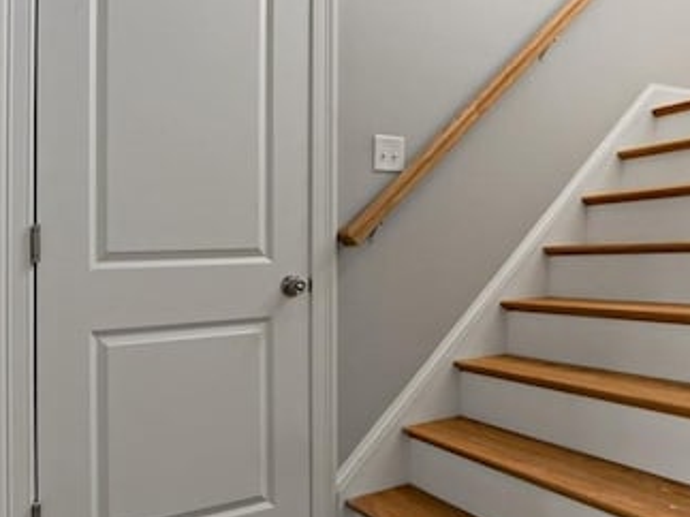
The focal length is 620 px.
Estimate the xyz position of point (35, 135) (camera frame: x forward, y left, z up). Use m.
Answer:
(1.47, 0.76, 0.30)

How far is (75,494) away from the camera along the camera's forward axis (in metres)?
1.54

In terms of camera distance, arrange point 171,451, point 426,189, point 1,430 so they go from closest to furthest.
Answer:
point 1,430
point 171,451
point 426,189

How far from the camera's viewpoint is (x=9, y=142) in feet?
4.69

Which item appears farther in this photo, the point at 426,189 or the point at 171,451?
the point at 426,189

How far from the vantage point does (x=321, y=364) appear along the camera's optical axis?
6.31 ft

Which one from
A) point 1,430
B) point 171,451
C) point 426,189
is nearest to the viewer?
point 1,430

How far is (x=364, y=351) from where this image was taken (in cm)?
204

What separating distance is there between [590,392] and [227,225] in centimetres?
110

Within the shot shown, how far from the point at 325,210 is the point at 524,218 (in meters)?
0.91

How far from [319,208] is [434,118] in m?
0.57

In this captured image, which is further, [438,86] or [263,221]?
[438,86]

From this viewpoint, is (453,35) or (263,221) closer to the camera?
(263,221)

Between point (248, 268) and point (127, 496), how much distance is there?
2.27 feet

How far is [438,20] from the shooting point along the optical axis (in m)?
2.19

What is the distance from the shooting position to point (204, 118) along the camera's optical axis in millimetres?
1705

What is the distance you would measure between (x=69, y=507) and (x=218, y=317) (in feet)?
2.00

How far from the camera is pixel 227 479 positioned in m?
1.77

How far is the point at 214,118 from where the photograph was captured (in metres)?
1.72

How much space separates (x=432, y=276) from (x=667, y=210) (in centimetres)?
89

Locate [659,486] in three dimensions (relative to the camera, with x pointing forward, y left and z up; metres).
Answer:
(1.58, -0.75, -0.55)

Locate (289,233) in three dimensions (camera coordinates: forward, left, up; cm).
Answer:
(186, 17, 7)

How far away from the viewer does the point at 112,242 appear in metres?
1.59
